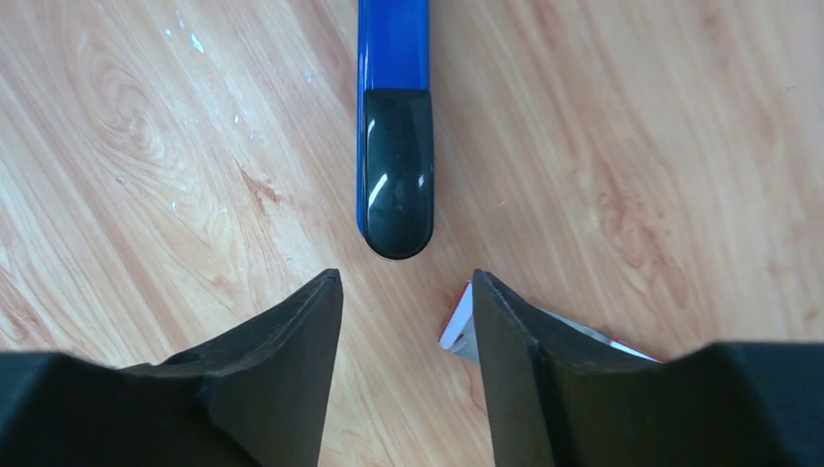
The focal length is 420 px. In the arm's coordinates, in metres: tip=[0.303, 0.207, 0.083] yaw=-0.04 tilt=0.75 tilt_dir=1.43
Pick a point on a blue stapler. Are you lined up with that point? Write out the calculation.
Blue stapler: at (395, 145)
Spot straight below the gripper: (385, 248)
Error right in the picture: about 0.002 m
Error up in the picture: about 0.049 m
Picture right, in the arm's axes = (cos(yaw), sin(yaw)) = (cos(-0.04), sin(-0.04)) = (0.999, -0.040)
Picture up, in the arm's axes = (-sin(yaw), cos(yaw)) = (0.040, 0.999)
Move = error right * picture right + error up * picture up = 0.002 * (0.999, -0.040) + 0.049 * (0.040, 0.999) = (0.004, 0.049) m
New position = tip + move = (0.303, 0.207) + (0.004, 0.049) = (0.307, 0.256) m
Length of the move = sqrt(0.004^2 + 0.049^2) = 0.049 m
Lined up (within 0.02 m)? 0.049 >= 0.02, so no
